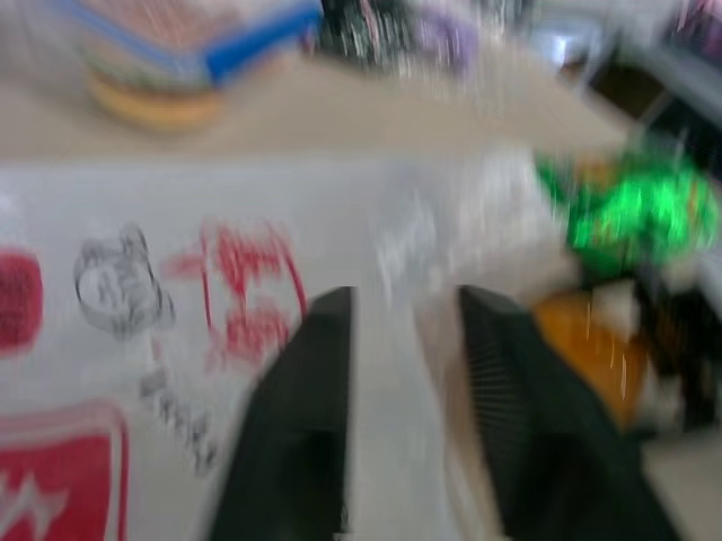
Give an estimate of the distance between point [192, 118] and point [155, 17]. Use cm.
6.2 centimeters

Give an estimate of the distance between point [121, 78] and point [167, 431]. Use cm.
19.8 centimeters

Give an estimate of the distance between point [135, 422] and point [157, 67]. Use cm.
16.4 centimeters

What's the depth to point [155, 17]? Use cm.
23.2 centimeters

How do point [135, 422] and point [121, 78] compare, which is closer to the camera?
point [135, 422]

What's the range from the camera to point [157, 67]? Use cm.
21.2 centimeters

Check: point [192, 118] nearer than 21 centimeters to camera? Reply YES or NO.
NO

